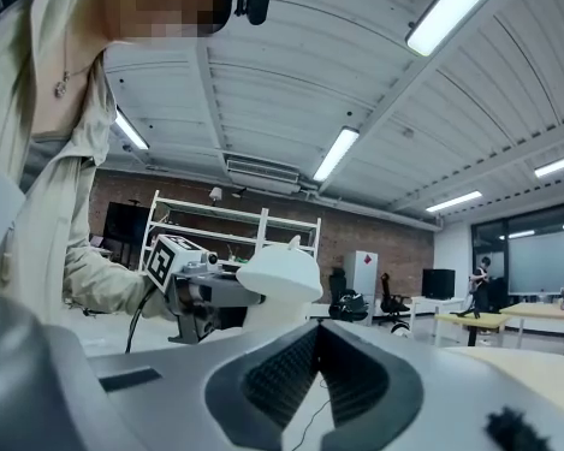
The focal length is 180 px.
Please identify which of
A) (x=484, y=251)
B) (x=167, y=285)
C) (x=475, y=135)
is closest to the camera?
(x=167, y=285)

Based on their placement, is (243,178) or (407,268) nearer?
(243,178)

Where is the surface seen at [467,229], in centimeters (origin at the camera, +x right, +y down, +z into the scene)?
(465.0, 6.5, 314.8)

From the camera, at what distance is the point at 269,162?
316.9 cm

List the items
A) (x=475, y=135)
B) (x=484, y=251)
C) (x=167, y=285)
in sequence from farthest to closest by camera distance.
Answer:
(x=484, y=251), (x=475, y=135), (x=167, y=285)

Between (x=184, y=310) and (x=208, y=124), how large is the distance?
8.752 feet

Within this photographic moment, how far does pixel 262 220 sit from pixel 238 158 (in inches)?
46.35

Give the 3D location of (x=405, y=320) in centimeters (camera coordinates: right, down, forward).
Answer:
(294.4, 237.7, 346.1)

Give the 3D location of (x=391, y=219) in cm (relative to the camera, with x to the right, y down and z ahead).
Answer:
(268.5, -16.3, 395.6)

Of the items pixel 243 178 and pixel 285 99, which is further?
pixel 243 178

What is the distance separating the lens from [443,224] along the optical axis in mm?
3900

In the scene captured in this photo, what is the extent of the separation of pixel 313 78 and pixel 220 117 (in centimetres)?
143.0

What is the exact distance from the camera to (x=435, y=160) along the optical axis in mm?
2113

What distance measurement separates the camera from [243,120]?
241.6cm

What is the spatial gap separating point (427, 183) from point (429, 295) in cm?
212.2

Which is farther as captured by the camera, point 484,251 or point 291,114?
point 484,251

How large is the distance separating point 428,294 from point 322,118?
10.126 feet

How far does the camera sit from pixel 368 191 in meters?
3.720

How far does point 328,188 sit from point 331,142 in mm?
1566

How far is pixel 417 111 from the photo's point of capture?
1500 mm

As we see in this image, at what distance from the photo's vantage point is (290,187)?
351.1 cm

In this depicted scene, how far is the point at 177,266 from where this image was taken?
0.909 feet

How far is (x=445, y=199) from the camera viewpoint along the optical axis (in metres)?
2.983
